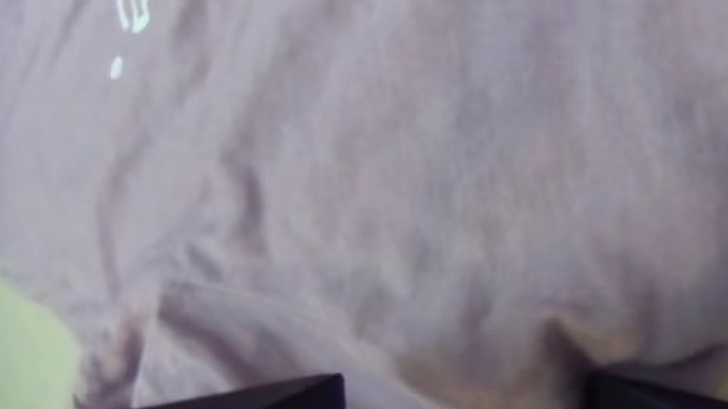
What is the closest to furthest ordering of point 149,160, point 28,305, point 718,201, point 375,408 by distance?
point 718,201 < point 375,408 < point 149,160 < point 28,305

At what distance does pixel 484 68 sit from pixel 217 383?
0.09 meters

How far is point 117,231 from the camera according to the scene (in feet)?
0.63

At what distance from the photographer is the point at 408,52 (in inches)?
4.82

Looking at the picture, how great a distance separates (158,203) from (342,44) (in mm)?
81

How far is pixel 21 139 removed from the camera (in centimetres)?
23.4

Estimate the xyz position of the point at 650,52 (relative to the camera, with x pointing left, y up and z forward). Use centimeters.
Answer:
(-5.0, 2.8, 9.4)

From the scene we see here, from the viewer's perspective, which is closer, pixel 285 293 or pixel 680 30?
pixel 680 30

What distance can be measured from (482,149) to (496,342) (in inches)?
1.47

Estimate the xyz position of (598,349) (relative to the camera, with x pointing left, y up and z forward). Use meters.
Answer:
(-0.040, -0.025, 0.095)

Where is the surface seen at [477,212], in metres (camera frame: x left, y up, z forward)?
(-0.021, -0.001, 0.111)

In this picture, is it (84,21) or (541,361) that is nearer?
(541,361)

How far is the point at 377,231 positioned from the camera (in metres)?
0.12

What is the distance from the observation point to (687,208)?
9.0cm

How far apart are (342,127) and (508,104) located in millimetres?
39

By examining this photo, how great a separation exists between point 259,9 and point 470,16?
59 mm

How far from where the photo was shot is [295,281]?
0.430 feet

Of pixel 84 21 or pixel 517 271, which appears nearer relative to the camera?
pixel 517 271

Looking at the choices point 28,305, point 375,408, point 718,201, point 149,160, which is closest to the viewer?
point 718,201

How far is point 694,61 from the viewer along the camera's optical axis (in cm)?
9.0

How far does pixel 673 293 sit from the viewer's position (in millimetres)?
89

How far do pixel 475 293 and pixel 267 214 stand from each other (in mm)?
59

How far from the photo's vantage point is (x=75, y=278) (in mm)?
215
